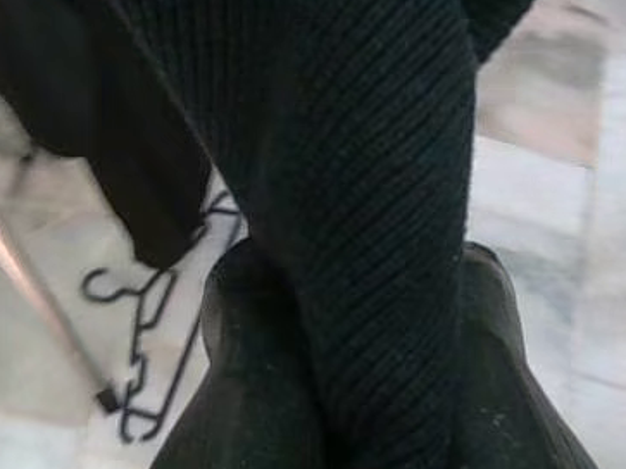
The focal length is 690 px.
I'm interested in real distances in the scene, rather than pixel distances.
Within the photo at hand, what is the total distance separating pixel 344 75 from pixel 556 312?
80.3 cm

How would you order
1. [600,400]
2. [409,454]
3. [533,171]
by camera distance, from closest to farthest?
[409,454], [600,400], [533,171]

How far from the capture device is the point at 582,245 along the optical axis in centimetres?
84.7

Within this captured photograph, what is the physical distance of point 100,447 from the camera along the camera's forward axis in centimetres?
76.5

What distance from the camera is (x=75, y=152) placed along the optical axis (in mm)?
529

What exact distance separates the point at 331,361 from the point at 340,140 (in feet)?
0.062

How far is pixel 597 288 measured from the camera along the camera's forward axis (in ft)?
2.675

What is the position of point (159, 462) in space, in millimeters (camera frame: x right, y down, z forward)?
(-13, 20, 59)

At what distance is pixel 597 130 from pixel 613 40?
167mm

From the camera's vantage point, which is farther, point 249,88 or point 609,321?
point 609,321

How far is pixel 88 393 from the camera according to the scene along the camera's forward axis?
797 mm

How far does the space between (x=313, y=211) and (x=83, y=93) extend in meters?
0.475

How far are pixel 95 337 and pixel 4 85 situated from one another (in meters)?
0.435

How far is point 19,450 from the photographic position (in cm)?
77.3

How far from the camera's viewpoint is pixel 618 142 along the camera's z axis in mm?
918

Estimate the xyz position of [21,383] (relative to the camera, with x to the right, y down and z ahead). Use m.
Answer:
(-0.349, 0.180, 0.813)

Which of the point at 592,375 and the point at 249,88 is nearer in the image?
the point at 249,88

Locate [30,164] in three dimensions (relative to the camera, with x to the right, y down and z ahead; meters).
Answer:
(-0.401, -0.098, 0.980)

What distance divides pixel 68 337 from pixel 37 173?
32.2 cm

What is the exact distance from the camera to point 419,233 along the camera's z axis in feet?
0.194

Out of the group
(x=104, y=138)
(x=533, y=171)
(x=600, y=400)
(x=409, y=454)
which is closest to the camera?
(x=409, y=454)

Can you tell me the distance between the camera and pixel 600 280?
32.30 inches

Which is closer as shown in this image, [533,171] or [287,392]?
[287,392]
